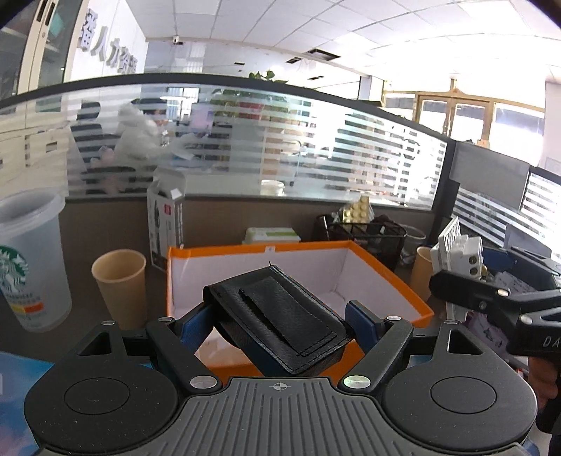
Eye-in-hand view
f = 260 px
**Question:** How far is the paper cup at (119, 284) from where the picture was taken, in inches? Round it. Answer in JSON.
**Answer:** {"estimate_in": 10}

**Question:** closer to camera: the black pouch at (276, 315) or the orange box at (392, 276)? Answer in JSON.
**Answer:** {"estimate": "black pouch"}

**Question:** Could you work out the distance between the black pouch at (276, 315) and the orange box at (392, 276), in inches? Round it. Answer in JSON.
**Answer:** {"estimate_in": 11}

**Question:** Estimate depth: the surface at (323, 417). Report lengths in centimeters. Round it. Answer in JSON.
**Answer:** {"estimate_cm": 5}

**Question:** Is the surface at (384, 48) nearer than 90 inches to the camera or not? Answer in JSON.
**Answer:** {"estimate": false}

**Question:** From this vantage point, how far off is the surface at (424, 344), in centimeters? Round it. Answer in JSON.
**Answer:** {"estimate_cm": 8}

